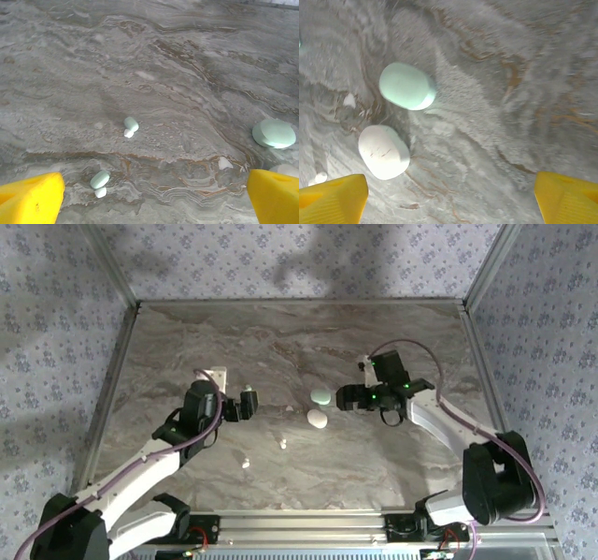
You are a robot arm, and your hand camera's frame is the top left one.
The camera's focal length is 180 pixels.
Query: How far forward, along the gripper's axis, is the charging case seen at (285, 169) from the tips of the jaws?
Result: 12.0 centimetres ahead.
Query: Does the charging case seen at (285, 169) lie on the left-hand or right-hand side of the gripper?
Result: The charging case seen at (285, 169)? right.
